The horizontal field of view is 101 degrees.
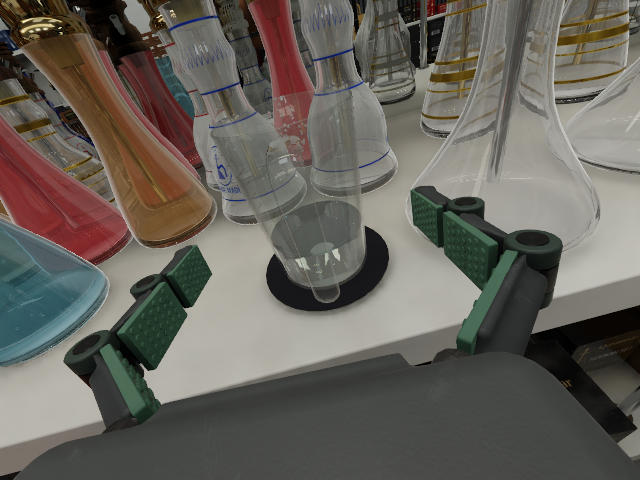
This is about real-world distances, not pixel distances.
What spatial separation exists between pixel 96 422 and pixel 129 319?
0.701 feet

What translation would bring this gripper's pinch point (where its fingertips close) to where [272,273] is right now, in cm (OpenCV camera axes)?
(-4.9, 4.5, 15.2)

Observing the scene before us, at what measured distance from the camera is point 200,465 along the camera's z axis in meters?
0.038

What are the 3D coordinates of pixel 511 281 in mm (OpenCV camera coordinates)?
(56, 12, 77)

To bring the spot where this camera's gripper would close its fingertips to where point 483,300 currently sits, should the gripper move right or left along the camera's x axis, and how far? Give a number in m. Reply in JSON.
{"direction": "right", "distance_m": 0.055}

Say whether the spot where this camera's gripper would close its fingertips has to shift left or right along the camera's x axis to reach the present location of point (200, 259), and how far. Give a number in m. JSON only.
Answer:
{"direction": "left", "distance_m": 0.068}

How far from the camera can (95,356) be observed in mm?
95

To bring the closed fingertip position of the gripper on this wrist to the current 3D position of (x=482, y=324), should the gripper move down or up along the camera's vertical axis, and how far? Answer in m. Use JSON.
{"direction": "down", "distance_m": 0.025}

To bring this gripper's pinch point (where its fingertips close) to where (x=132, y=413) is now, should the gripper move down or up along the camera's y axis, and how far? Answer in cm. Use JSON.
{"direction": "down", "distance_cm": 5.0}

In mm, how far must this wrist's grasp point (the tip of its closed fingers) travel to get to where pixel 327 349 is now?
120

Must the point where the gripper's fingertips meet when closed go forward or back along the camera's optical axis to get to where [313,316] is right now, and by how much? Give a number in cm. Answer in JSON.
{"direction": "forward", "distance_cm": 9.4}

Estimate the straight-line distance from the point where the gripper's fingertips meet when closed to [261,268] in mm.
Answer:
190

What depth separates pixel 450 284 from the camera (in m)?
0.256

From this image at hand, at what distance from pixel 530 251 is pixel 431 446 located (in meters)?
0.078

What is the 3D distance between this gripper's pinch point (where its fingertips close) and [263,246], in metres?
0.223

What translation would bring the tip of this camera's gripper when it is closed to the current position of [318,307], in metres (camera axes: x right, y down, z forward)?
(0.008, 0.072, 0.093)

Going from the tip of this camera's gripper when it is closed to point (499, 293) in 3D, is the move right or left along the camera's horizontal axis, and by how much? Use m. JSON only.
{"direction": "right", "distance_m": 0.060}

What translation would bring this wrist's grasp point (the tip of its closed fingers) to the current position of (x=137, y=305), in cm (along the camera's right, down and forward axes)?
(-7.3, 3.3, -5.1)

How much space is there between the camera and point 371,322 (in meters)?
0.244

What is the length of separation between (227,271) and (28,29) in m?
0.344
